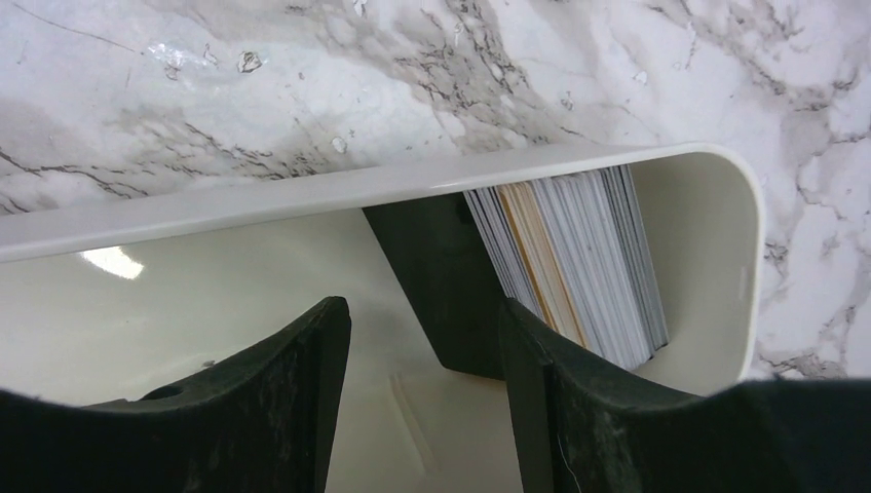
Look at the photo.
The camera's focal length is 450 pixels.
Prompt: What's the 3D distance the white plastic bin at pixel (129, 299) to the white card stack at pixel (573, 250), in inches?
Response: approx. 6.3 inches

